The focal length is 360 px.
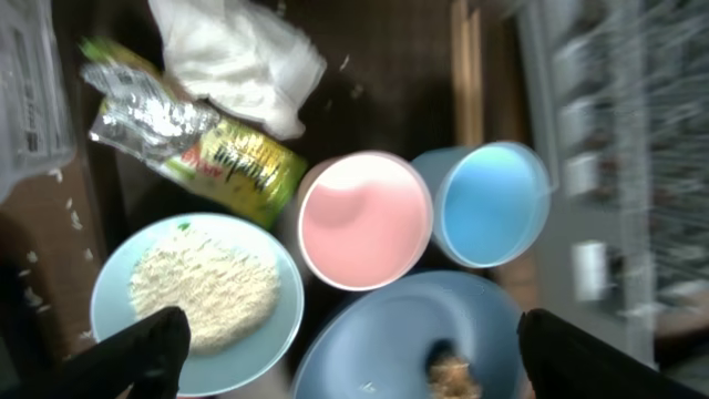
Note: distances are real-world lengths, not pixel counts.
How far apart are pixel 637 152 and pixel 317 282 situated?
0.783 feet

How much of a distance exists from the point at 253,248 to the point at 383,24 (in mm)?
188

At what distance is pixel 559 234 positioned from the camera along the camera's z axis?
0.996 feet

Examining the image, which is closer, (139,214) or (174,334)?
(174,334)

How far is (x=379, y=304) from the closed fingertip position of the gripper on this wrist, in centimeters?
21.4

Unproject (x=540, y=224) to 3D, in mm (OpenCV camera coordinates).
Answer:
(118, 16, 232)

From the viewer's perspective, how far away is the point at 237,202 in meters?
0.249

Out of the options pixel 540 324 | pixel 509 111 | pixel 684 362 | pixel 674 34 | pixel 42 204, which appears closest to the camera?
pixel 540 324

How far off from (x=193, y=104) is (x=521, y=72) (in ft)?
0.819

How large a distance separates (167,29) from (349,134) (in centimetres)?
13.3

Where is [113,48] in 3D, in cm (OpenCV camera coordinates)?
(-12.8, -8.0, 18.7)

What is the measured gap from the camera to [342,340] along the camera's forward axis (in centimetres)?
29.7

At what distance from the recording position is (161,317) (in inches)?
3.32

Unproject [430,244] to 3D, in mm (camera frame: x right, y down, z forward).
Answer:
(63, 38, 308)

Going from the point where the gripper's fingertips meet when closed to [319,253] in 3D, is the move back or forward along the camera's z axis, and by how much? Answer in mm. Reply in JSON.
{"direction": "forward", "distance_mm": 104}

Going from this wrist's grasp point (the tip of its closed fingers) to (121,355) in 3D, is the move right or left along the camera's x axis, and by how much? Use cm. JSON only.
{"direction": "left", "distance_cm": 4.5}

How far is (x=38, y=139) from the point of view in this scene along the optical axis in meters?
0.187

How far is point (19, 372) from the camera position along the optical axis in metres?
0.208

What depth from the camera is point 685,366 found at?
0.434 m

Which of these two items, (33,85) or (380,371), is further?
(380,371)

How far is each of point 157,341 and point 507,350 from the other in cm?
30.7

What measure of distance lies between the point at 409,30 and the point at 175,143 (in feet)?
0.601

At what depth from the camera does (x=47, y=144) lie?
0.196 m

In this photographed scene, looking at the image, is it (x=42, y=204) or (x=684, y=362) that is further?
(x=684, y=362)

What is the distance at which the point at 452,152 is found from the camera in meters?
0.234

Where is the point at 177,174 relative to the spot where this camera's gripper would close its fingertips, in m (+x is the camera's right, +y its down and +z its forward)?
(-0.111, -0.050, 0.129)

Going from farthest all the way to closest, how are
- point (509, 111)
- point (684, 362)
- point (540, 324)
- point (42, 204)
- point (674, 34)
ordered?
point (684, 362) > point (674, 34) > point (509, 111) > point (42, 204) > point (540, 324)
